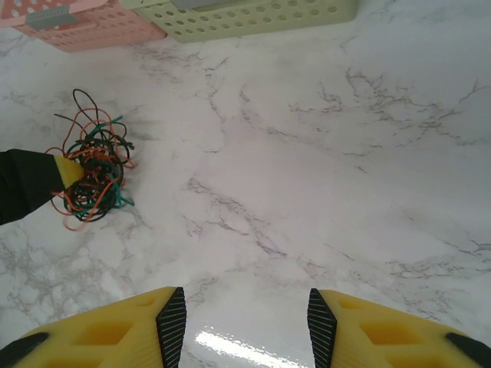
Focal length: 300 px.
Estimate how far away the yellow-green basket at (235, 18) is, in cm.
28.9
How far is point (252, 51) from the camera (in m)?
0.304
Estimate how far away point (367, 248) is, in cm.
23.2
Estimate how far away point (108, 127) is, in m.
0.371
